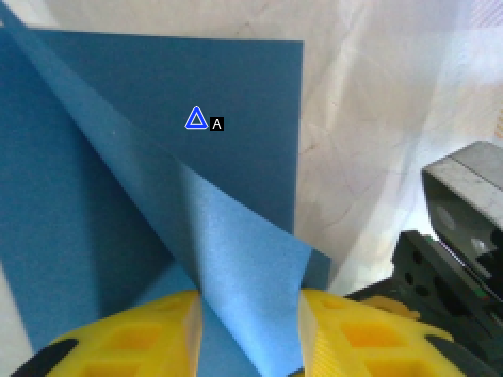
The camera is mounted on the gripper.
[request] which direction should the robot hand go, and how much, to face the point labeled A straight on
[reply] left: 15mm, up: 52mm
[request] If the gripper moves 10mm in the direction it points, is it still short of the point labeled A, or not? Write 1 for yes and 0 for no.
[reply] 1
